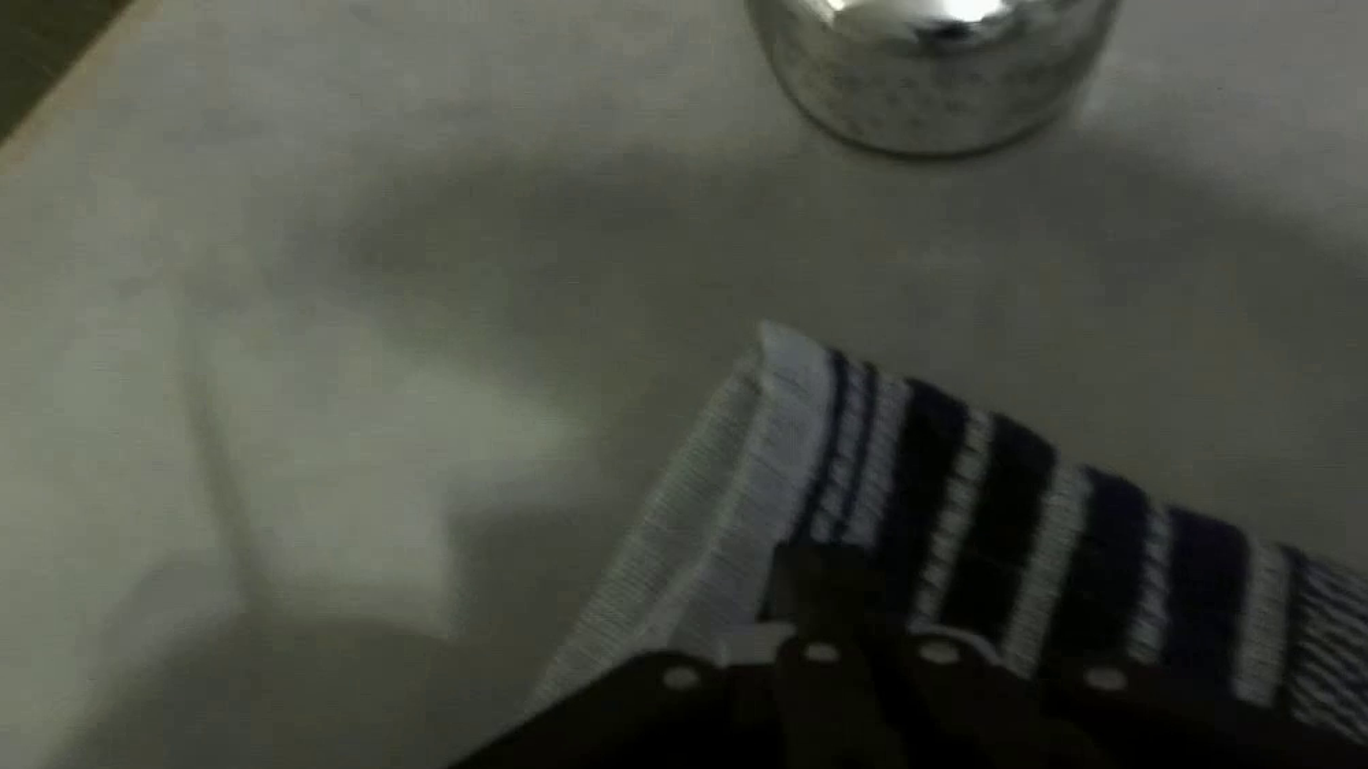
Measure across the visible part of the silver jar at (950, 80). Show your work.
True span: about 7.2 cm
Opposite edges: (777, 80), (1083, 80)
Apparent span = 1083 - 777 = 306 px
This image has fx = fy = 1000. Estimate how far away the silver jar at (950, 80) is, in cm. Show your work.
Depth = focal length * true span / apparent span = 1000 * 7.2 / 306 = 23.5 cm
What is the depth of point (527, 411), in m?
0.247
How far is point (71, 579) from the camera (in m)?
0.256
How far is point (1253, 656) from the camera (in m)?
0.185
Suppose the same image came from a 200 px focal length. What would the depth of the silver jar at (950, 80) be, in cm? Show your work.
Depth = focal length * true span / apparent span = 200 * 7.2 / 306 = 4.7 cm
